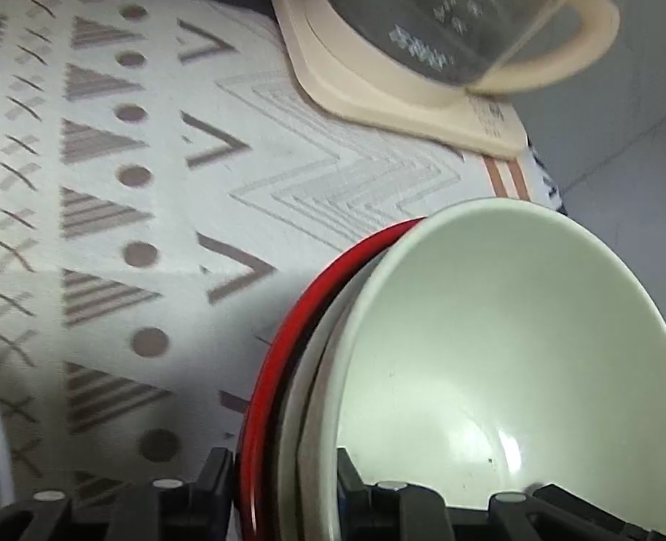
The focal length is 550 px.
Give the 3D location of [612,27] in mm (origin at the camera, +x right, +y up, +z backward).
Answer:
(207, 182, -334)

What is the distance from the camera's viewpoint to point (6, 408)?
0.589 feet

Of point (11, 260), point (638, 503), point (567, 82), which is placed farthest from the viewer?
point (567, 82)

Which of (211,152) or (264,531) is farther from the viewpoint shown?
(211,152)

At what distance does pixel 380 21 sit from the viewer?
0.32 m

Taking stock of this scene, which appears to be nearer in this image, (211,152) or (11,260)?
(11,260)

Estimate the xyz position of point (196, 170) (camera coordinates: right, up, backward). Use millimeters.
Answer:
(-71, 54, -279)

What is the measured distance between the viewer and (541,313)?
0.614ft

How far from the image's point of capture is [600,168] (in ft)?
3.17

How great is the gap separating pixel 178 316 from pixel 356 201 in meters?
0.14

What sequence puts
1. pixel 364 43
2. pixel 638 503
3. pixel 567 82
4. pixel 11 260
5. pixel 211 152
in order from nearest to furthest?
pixel 638 503
pixel 11 260
pixel 211 152
pixel 364 43
pixel 567 82

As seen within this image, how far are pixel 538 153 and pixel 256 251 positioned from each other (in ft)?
2.44

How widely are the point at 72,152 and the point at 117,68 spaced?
0.230 feet

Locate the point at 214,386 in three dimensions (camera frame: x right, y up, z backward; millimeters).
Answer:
(-52, -50, -230)

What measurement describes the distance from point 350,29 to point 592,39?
0.18 meters

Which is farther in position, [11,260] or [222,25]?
[222,25]

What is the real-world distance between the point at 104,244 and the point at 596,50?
1.193 ft

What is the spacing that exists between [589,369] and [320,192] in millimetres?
183

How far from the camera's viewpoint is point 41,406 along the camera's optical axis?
18.8 centimetres

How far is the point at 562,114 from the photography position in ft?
2.53

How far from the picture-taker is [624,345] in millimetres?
179

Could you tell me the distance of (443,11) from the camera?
0.30 metres

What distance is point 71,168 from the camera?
0.24 m
